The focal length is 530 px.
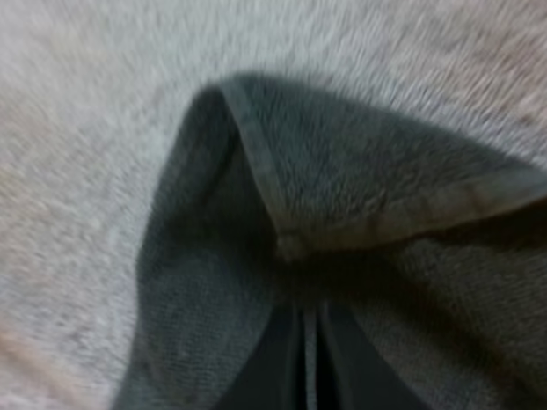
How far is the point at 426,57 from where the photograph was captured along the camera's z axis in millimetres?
204

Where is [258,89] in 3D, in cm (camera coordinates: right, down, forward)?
(-0.4, -3.5, 16.5)

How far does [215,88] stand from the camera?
195mm

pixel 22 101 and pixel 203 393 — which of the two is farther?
pixel 22 101

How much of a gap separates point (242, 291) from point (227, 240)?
16 millimetres

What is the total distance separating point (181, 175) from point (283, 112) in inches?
1.45

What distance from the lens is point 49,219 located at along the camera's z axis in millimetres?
240

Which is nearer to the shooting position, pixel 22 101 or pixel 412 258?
pixel 412 258

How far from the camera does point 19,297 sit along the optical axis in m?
0.240

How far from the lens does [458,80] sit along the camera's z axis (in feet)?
0.658

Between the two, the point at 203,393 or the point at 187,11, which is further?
the point at 187,11

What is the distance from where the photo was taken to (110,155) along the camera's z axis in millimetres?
234

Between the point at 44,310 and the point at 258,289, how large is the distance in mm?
126

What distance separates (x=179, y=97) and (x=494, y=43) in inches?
4.91

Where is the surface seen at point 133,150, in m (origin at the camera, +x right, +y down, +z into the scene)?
(-0.060, -0.023, 0.231)

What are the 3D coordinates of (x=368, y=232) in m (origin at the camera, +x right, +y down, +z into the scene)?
(0.027, 0.008, 0.149)

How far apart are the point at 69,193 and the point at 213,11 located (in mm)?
100

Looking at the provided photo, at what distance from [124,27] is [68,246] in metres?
0.098

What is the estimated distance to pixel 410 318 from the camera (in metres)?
0.147

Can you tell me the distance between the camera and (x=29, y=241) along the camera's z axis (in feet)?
0.792

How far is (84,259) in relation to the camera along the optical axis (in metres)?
0.234
